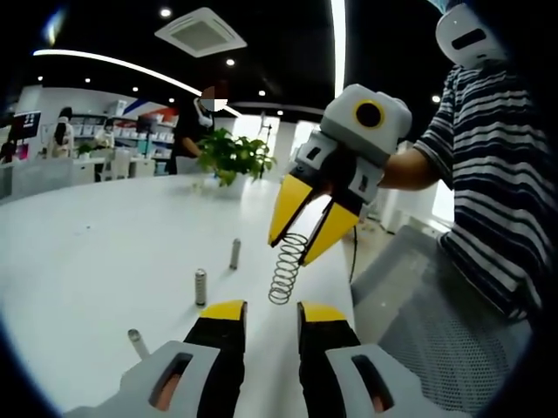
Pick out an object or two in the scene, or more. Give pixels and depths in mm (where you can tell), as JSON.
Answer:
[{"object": "potted plant", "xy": [231, 157], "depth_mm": 802}, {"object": "spring", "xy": [287, 268]}]

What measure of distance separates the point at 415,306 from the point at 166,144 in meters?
5.54

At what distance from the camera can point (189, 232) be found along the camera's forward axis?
0.42 m

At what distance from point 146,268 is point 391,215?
16.135 ft

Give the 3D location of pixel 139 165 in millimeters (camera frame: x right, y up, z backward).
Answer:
(-2171, 808, -2298)

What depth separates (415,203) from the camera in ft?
11.34

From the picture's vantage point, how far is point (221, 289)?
26.0cm

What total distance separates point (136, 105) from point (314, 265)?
5.61 meters

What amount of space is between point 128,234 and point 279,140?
17.087 ft

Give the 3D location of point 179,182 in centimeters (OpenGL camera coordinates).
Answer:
(-59.7, 21.0, -102.1)

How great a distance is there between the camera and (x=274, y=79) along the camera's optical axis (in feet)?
10.69

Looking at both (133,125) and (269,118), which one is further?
(269,118)

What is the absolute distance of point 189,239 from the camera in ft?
1.26

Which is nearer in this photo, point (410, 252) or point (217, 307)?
point (217, 307)

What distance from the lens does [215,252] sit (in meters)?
0.36

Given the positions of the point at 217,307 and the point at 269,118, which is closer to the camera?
the point at 217,307

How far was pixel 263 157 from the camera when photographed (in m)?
0.86

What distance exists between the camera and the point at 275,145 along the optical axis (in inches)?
199.06
